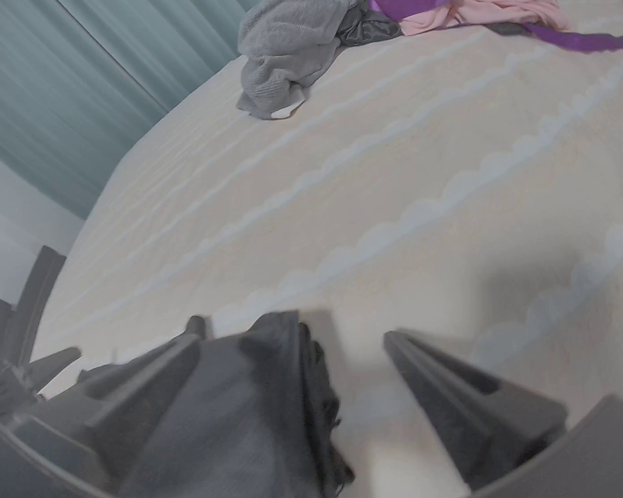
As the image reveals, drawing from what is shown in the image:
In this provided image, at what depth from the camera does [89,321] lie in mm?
265

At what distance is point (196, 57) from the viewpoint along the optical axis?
3.146 feet

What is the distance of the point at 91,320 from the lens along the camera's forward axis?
26.3 cm

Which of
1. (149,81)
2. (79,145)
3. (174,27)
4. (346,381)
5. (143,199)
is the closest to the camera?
(346,381)

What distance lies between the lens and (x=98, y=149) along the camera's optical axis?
1.213m

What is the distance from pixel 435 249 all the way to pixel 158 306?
23.2 centimetres

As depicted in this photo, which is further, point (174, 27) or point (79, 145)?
point (79, 145)

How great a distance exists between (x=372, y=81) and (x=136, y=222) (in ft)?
1.353

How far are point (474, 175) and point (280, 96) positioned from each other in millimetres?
217

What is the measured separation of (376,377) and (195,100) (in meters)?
0.968

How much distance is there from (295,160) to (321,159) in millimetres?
28

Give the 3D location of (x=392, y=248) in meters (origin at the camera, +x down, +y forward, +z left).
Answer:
(0.000, 0.123, -0.044)

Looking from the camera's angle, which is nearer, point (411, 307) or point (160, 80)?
point (411, 307)

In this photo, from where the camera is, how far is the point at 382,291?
0.378 feet

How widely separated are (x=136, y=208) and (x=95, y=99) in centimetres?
149.7

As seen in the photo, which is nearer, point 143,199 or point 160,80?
point 143,199

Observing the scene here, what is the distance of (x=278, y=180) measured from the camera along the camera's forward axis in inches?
7.63

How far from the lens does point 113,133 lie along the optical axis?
3.801 feet

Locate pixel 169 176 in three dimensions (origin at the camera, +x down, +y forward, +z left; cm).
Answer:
(-12.5, 35.0, 25.1)

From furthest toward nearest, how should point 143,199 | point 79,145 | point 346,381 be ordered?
point 79,145 > point 143,199 > point 346,381

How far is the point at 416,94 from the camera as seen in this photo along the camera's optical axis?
0.165 metres

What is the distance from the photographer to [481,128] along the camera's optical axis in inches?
4.86

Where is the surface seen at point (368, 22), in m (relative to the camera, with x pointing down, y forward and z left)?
(-0.325, 0.242, -0.094)
